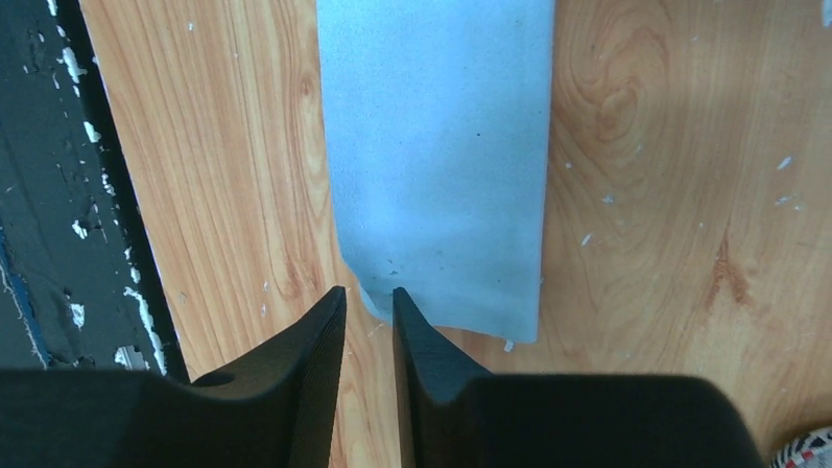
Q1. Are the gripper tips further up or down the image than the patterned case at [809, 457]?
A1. up

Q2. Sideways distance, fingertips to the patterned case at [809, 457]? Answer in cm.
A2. 13.7 right

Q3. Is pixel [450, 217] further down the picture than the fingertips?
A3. no

